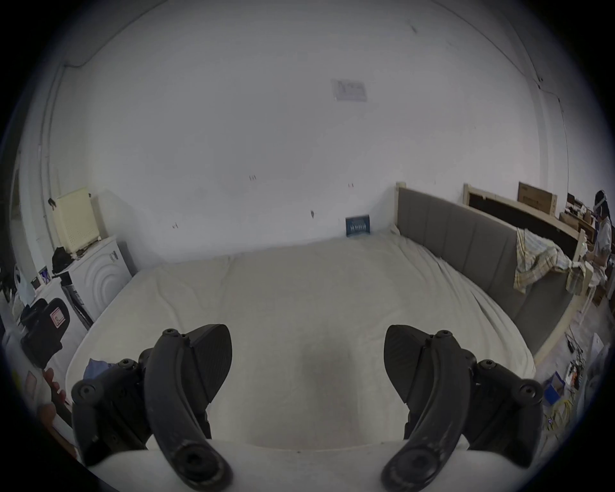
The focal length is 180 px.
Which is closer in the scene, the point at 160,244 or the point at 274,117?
the point at 274,117

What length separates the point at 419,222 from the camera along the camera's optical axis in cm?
90.0

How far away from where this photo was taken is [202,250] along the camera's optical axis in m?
1.173

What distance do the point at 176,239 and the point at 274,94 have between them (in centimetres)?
118.5

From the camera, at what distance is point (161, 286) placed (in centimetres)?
83.0

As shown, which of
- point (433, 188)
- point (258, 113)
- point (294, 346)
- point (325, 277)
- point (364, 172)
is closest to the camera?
point (294, 346)

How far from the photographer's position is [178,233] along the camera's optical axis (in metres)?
1.101

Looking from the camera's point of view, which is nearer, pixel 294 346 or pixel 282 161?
pixel 294 346

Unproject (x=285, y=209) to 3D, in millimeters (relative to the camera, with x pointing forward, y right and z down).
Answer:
(1143, -142, -237)

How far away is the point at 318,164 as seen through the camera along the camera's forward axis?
105.5cm

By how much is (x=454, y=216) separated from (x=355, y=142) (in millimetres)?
745

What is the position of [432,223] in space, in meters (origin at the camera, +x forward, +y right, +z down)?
(0.786, 0.637, -0.116)

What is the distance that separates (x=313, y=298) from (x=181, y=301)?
0.628 metres

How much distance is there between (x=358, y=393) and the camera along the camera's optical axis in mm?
344

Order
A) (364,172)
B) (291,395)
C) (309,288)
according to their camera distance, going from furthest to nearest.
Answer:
(364,172)
(309,288)
(291,395)

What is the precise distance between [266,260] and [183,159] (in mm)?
869

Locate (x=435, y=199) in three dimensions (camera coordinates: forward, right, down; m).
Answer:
(0.749, 0.640, -0.234)

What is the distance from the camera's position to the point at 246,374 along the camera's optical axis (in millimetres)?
414

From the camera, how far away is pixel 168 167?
35.90 inches

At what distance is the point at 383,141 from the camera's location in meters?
1.027

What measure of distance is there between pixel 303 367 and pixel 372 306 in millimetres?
322

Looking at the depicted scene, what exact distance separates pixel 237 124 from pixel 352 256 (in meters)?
1.036
